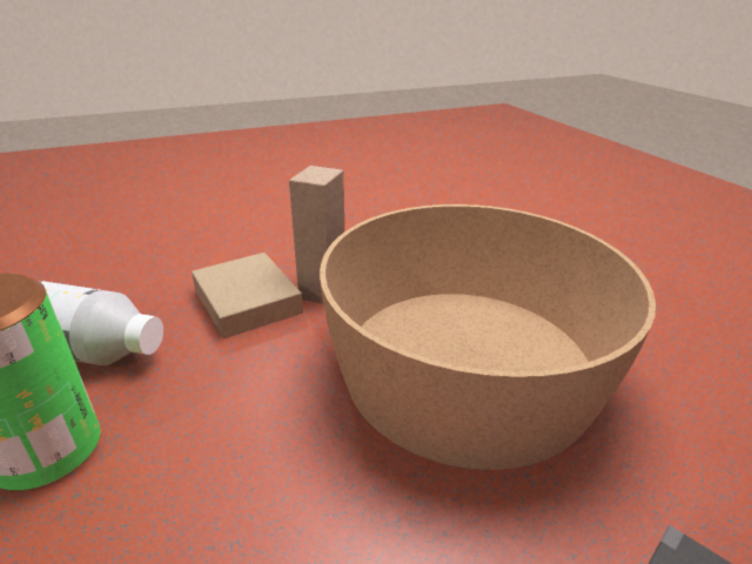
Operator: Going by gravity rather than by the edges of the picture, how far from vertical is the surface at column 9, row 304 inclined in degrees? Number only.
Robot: 89
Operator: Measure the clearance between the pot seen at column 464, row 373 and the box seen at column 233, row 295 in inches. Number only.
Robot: 2.2
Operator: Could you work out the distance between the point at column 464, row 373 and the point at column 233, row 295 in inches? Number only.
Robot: 10.3
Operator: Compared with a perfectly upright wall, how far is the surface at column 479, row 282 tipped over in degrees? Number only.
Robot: 13
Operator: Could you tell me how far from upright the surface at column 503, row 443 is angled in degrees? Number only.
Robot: 12
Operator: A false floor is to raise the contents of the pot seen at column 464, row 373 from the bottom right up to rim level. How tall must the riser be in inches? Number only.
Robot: 3.4
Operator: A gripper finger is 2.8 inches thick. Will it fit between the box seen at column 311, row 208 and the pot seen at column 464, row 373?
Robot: no
